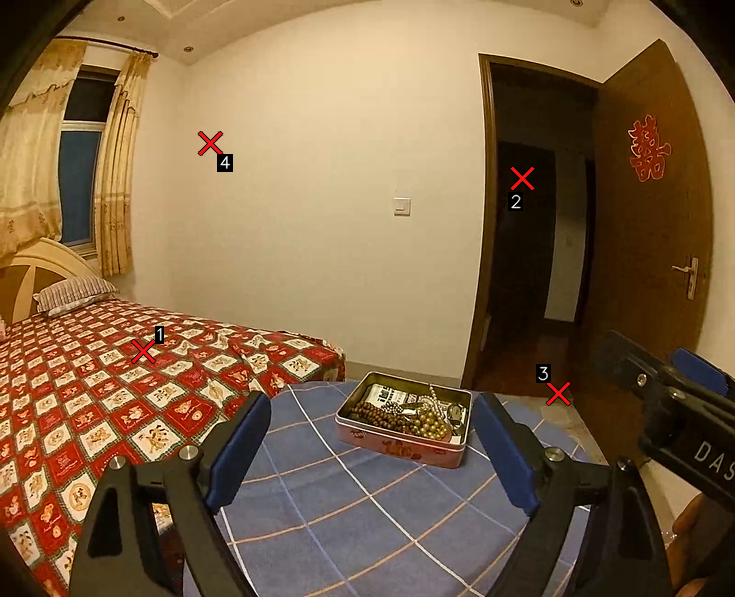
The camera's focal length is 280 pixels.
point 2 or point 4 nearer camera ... point 4
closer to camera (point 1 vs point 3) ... point 1
